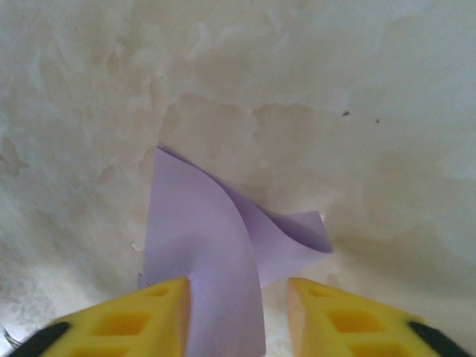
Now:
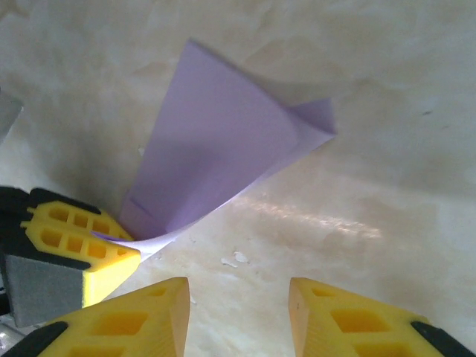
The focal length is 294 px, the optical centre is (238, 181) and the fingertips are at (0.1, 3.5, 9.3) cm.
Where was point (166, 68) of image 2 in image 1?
[114, 168]
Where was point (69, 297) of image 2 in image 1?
out of view
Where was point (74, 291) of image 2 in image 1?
out of view
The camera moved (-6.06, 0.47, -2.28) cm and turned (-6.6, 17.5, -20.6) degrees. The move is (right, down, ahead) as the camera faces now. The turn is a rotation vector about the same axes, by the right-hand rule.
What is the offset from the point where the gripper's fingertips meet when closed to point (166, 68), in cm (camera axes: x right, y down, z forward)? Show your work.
In image 1: (114, 168)
Lens distortion: small
Corrected for the turn = (114, 168) rotated by (6.6, -17.5, 20.6) degrees = (9, 57)
Disparity in x = 9 − 166 = -157 px
Pixels from centre = 9 − 238 = -229 px
Depth = (focal length × move right − pixels from centre × move ahead) / disparity = (294 × (-6.06) − (-229) × (-2.28)) / (-157) = (-1781.64 − 522.12) / (-157) = -2303.76 / (-157) = 14.7 cm
Right of the camera = (x − centre x) × depth / focal length = (166 − 238) × 14.7 / 294 = -3.6 cm
Down from the camera = (y − centre y) × depth / focal length = (68 − 181) × 14.7 / 294 = -5.6 cm
Offset = (right, down, depth) − fingertips = (-3.6, -5.6, 14.7) − (0.1, 3.5, 9.3) = (-3.7, -9.1, 5.4) cm
Between the fingers? no
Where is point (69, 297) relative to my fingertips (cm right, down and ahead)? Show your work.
In image 1: out of view, so can't triangulate
Depth by eye ≈ 15.3 cm
Right of the camera = (x − centre x) × depth / focal length = (69 − 238) × 15.3 / 294 = -8.8 cm
Down from the camera = (y − centre y) × depth / focal length = (297 − 181) × 15.3 / 294 = 6.0 cm
Offset = (right, down, depth) − fingertips = (-8.8, 6.0, 15.3) − (0.1, 3.5, 9.3) = (-8.9, 2.5, 6.0) cm
Between the fingers? no
